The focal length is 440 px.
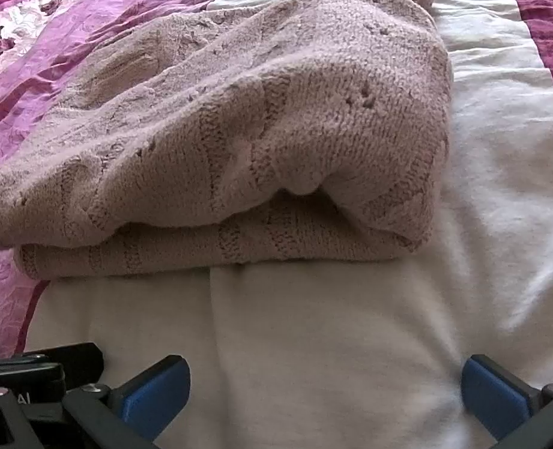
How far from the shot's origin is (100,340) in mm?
195

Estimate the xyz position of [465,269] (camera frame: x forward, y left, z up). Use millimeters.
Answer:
(151, -68, -16)

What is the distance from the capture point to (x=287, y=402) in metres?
0.145

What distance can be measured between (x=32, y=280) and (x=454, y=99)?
253 mm

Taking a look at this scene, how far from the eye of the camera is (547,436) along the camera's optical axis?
6.1 centimetres

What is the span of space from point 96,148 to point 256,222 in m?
0.079

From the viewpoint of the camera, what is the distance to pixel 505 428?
3.60 inches

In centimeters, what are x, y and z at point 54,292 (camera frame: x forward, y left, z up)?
(22.5, 12.3, -3.5)

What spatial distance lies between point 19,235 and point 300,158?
13.7cm

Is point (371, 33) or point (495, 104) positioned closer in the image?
point (371, 33)

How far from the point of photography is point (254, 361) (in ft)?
0.516

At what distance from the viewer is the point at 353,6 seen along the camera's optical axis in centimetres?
18.2

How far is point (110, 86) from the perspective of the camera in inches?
10.74

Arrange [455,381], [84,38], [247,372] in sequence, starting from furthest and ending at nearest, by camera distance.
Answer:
1. [84,38]
2. [247,372]
3. [455,381]

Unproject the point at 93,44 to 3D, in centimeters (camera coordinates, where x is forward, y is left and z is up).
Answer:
(49.6, 23.0, 22.4)

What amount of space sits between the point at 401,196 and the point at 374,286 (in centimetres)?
3.6

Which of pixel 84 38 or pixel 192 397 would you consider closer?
pixel 192 397

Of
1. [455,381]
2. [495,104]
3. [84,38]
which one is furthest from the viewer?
[84,38]

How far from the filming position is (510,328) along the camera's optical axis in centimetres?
13.6

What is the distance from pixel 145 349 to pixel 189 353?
2.4 cm

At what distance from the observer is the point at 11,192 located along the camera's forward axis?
0.183m

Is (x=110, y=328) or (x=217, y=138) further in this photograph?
(x=110, y=328)

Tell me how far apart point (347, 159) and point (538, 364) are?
0.304 feet
